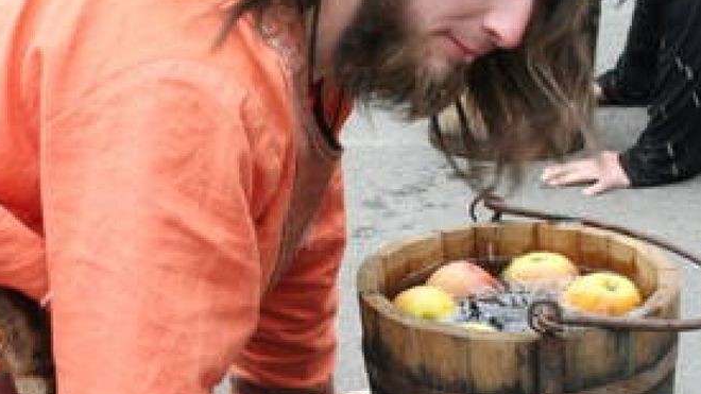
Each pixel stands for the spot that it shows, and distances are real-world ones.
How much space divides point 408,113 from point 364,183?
206cm

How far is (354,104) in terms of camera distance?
6.59 feet

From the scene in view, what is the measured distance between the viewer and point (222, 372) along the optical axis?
1667 millimetres

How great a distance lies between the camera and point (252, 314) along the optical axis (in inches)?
67.0

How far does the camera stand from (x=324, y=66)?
1.79 meters

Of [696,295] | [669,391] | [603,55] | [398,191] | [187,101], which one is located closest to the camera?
[187,101]

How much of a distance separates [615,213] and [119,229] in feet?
7.64

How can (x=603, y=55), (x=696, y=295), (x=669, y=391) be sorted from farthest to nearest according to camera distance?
1. (x=603, y=55)
2. (x=696, y=295)
3. (x=669, y=391)

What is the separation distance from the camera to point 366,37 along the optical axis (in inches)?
68.0

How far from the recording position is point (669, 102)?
3762 millimetres

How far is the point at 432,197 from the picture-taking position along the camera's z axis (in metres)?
3.82

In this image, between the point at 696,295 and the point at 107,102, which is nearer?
the point at 107,102

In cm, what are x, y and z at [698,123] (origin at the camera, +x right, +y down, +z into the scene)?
(88, -19, 380)

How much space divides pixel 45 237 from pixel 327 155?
42 cm

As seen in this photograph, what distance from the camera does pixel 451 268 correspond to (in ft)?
7.01

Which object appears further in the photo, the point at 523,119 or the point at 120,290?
the point at 523,119

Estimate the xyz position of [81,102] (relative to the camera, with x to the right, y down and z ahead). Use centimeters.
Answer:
(-28, -10, 156)

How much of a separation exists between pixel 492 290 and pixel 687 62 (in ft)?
5.82

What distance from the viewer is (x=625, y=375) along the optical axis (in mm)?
1919

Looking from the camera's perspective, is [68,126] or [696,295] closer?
[68,126]

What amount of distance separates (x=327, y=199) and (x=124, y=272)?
796 millimetres

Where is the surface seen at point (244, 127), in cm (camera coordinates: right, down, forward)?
(-11, -7, 158)

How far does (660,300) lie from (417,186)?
2.01 meters
